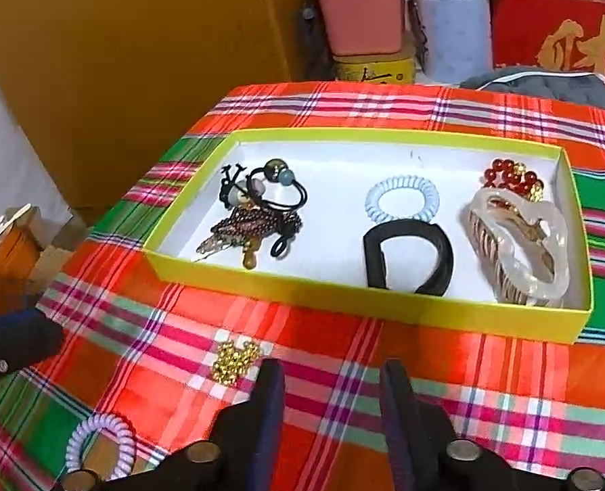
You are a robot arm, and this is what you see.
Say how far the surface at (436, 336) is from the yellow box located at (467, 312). 26 millimetres
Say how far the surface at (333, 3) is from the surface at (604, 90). 658 millimetres
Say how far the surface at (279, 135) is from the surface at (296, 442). 249 millimetres
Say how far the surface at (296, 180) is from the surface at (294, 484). 231 millimetres
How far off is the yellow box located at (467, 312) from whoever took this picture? 199 millimetres
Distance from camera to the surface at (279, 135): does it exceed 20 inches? Nope
